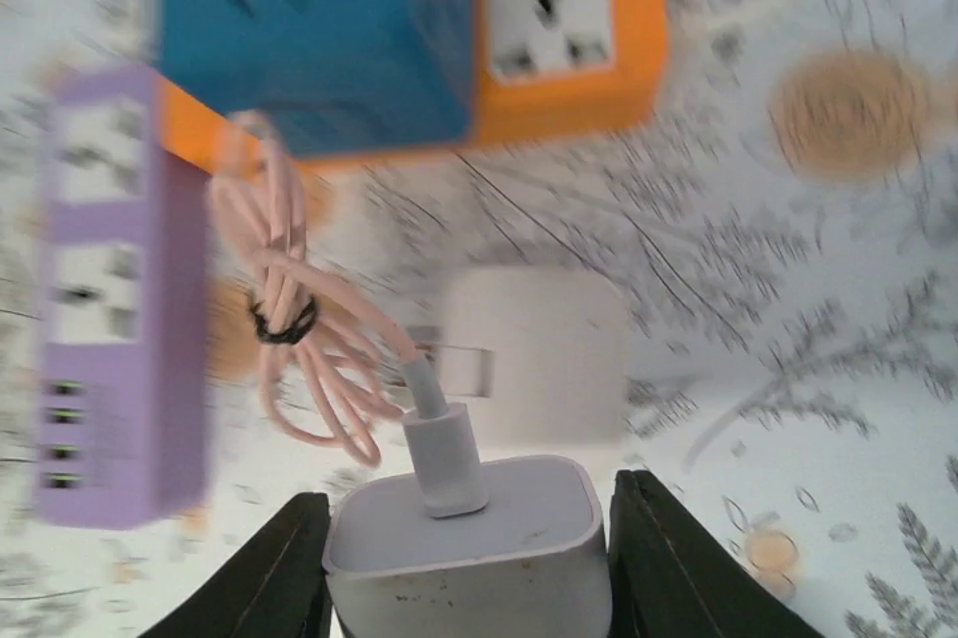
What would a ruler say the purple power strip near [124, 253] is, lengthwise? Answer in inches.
Around 6.1 inches long.
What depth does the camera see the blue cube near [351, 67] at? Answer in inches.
It's 4.6 inches away.
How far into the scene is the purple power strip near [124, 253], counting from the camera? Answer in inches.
Looks like 7.5 inches.
